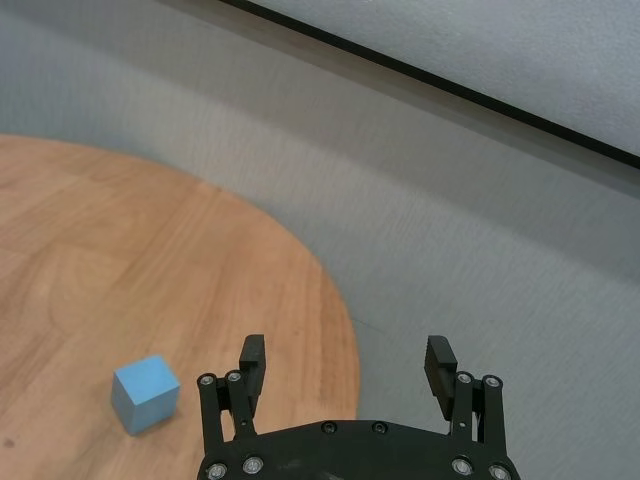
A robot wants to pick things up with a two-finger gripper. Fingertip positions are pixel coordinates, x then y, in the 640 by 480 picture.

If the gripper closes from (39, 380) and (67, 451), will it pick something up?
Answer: No

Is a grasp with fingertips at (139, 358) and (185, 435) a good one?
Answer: Yes

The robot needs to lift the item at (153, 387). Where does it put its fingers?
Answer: [[108, 381], [154, 437]]

